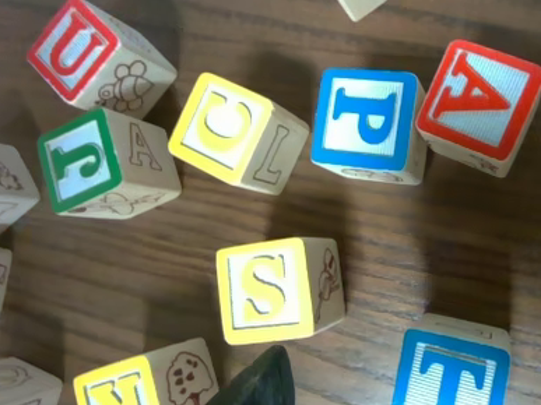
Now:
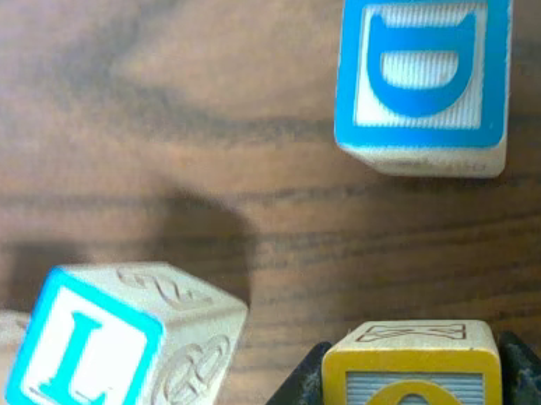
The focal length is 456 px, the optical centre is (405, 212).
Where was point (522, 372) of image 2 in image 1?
on the gripper
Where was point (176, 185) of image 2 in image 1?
out of view
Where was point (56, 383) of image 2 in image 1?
out of view
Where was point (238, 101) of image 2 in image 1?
out of view
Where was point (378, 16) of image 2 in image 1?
out of view
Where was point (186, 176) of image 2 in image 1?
out of view
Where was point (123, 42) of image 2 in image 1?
out of view
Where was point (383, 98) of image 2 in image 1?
out of view
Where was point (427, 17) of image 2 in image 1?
out of view
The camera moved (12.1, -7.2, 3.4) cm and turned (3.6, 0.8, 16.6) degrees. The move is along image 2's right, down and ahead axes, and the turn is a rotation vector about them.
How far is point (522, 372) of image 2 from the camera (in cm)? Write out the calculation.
In image 1: it moves with the camera, so can't triangulate
Estimated depth ≈ 7.6 cm
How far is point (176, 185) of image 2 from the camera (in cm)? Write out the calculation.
In image 1: out of view, so can't triangulate
Estimated depth ≈ 12.3 cm
